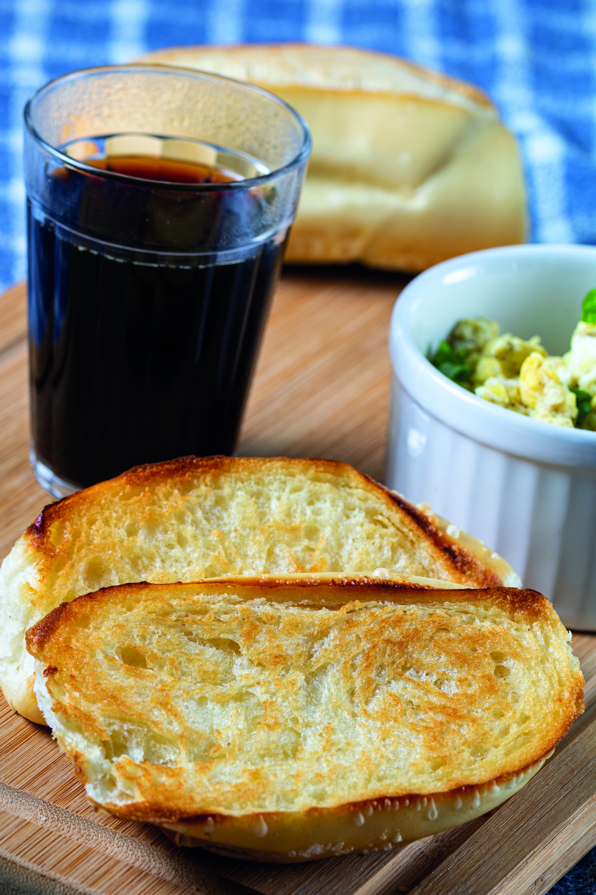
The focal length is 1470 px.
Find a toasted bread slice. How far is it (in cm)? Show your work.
Pixel: (304, 706)
Edge pixels: (44, 706), (581, 706)
Size in pixels = 581 - 44 = 537 px
Actual size ≈ 12.2 cm
Depth = focal length × actual size / size in pixels = 1470 × 12.2 / 537 = 33.4 cm
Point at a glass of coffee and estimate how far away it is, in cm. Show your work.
Pixel: (150, 262)
Edge pixels: (107, 477), (182, 69)
Size in pixels = √((182 - 107)² + (477 - 69)²) = 415 px
Actual size ≈ 11.4 cm
Depth = focal length × actual size / size in pixels = 1470 × 11.4 / 415 = 40.4 cm
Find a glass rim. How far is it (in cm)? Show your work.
Pixel: (168, 184)
Edge pixels: (23, 117), (310, 147)
Size in pixels = √((310 - 23)² + (147 - 117)²) = 289 px
Actual size ≈ 7.4 cm
Depth = focal length × actual size / size in pixels = 1470 × 7.4 / 289 = 37.6 cm
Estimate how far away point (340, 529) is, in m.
0.383
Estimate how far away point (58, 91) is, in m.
0.406
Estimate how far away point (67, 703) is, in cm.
32.3
